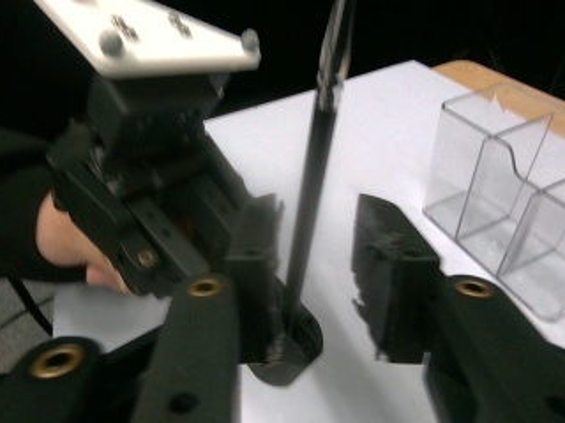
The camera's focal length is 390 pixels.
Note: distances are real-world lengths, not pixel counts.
Question: Straight-line distance, pixel column 398, row 274 to pixel column 318, row 372? No need to be exact.
Answer: About 19 centimetres, straight-line.

Question: Straight-line distance, pixel column 97, row 37 to pixel column 398, row 230? No need to be exact.
Answer: About 12 centimetres, straight-line.

Question: Straight-line distance, pixel column 179, row 296 to pixel column 89, row 305? No need to be exact.
Answer: About 27 centimetres, straight-line.

